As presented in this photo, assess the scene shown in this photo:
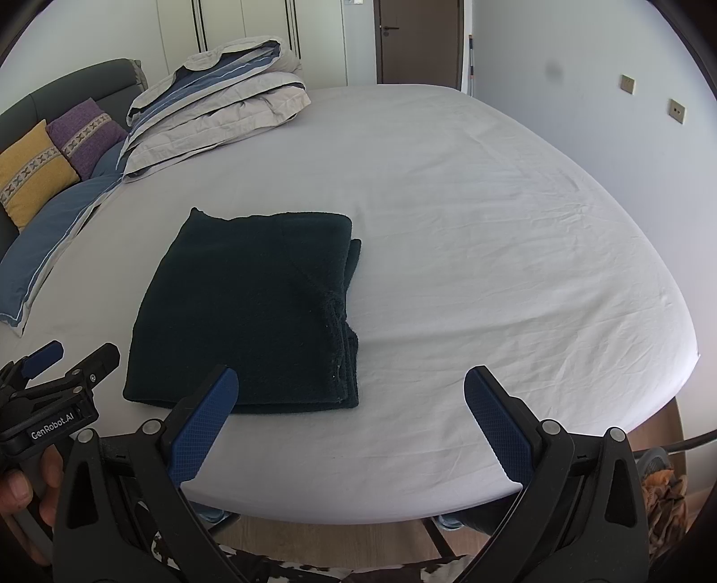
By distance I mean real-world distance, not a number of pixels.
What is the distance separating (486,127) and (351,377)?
32.41 inches

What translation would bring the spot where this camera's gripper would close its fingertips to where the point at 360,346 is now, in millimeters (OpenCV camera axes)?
(8, 15, 123)

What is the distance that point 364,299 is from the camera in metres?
0.288

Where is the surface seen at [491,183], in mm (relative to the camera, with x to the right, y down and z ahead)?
(260, -196, 435)

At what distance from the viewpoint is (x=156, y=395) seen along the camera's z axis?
0.655 feet

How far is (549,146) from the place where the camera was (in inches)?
22.10

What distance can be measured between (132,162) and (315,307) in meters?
0.911

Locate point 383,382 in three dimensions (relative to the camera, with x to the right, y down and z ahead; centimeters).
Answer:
(2.9, 7.9, 22.7)

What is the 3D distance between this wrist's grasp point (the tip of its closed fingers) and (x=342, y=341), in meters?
0.099

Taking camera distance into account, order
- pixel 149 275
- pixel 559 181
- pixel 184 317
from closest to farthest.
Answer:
pixel 184 317, pixel 149 275, pixel 559 181

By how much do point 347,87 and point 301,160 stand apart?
41.81 inches

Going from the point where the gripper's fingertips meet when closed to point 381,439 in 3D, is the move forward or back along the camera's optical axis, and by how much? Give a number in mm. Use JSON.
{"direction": "forward", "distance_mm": 66}

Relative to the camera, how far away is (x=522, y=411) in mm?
73

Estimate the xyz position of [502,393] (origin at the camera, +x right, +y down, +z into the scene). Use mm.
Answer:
(55, 37, 84)

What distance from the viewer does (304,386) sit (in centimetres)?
20.1

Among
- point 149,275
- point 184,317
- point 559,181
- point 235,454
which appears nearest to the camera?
point 235,454

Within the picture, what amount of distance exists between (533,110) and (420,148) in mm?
1617

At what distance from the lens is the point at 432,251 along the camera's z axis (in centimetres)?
32.9

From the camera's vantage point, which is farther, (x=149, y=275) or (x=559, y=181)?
(x=559, y=181)

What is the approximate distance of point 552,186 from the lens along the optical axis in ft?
1.389

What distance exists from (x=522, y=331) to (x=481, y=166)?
0.392 m

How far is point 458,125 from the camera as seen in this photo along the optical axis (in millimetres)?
664

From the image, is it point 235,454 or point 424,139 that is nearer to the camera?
point 235,454

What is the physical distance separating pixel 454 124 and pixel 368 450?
82.9cm

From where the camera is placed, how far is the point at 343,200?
0.420 meters

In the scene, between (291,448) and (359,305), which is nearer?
(291,448)

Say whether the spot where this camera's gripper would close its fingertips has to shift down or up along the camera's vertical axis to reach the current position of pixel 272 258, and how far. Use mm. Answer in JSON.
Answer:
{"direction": "up", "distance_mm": 70}
